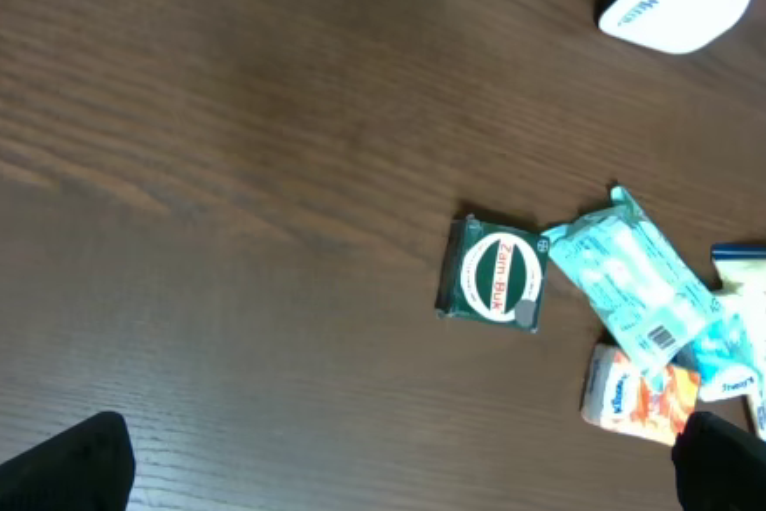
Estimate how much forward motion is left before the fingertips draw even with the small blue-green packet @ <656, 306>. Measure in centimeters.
roughly 24.8 centimeters
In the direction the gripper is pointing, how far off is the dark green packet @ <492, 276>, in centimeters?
roughly 24.2 centimeters
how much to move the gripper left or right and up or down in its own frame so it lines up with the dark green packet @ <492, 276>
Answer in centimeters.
right 5.9 centimeters / down 10.3 centimeters
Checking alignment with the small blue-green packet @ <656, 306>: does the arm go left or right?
right
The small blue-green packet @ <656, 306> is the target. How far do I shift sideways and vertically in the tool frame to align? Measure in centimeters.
right 17.1 centimeters / down 12.8 centimeters
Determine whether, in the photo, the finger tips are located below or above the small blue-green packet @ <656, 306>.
below
